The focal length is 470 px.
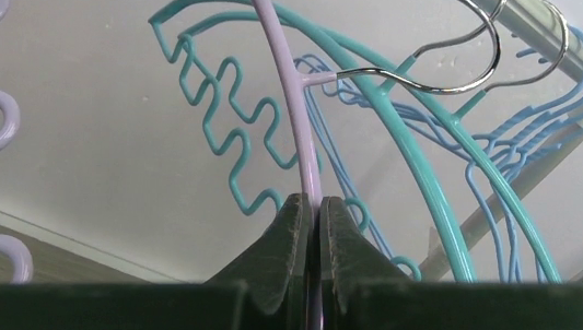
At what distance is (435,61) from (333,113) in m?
0.135

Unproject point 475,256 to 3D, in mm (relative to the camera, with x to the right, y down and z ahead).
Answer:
(278, 138, 702)

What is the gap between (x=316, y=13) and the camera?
0.499 m

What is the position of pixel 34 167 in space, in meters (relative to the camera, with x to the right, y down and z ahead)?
(-0.309, 0.003, 0.589)

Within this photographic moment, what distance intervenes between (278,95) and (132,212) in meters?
0.254

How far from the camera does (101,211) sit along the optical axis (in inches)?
24.87

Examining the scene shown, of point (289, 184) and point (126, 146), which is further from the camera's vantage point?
point (289, 184)

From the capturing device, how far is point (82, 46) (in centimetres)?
50.8

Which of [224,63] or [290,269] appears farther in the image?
[224,63]

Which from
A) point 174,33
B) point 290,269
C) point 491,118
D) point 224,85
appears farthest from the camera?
point 491,118

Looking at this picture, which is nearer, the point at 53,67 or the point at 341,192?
the point at 53,67

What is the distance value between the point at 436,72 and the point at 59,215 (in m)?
0.508

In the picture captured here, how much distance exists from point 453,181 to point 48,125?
0.508 m

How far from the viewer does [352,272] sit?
8.4 cm

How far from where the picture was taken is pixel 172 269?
2.284ft

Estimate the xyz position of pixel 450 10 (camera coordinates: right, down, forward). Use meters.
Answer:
(0.175, -0.170, 0.502)

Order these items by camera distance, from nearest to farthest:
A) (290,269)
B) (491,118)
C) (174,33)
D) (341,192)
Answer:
(290,269) → (174,33) → (491,118) → (341,192)

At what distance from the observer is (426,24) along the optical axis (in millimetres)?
510

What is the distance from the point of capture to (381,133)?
59.2 centimetres

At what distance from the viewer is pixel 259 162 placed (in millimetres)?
603

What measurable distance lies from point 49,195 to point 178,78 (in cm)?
24.6

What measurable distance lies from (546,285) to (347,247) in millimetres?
63

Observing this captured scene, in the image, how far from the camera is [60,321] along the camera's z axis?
0.112 feet
